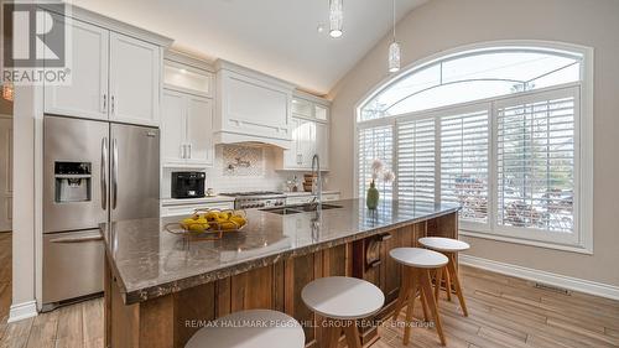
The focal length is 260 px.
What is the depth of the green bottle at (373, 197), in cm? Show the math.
Opposite edges: (374, 181), (371, 210)
Real span ≈ 24.8 cm
Span in the image = sqrt((374 - 371)^2 + (210 - 181)^2) = 29 px
Depth = focal length * real span / span in the image = 260 * 24.8 / 29 = 222.3 cm
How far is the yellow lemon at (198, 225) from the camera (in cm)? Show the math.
Opposite edges: (186, 225), (209, 225)
Real span ≈ 10.1 cm
Span in the image = 209 - 186 = 23 px
Depth = focal length * real span / span in the image = 260 * 10.1 / 23 = 114.2 cm
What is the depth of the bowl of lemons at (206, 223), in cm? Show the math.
Opposite edges: (166, 223), (245, 225)
Real span ≈ 37.3 cm
Span in the image = sqrt((245 - 166)^2 + (225 - 223)^2) = 79 px
Depth = focal length * real span / span in the image = 260 * 37.3 / 79 = 122.8 cm
